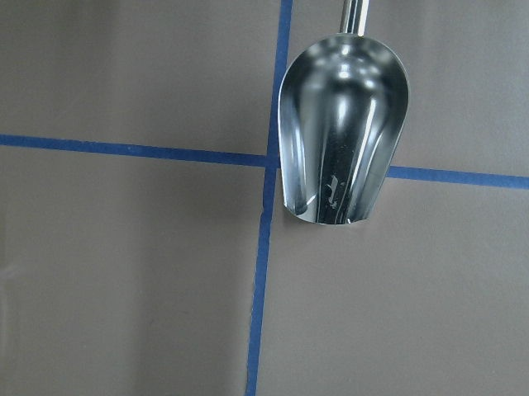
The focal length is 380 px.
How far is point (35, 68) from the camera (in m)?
0.343
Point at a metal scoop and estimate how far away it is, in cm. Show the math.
Pixel: (343, 123)
Edge pixels: (278, 112), (406, 112)
Size in the image = 406 − 278 = 128 px
True size ≈ 9.6 cm
Depth = focal length × true size / size in the image = 380 × 9.6 / 128 = 28.5 cm
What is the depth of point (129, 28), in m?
0.338
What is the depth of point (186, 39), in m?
0.335
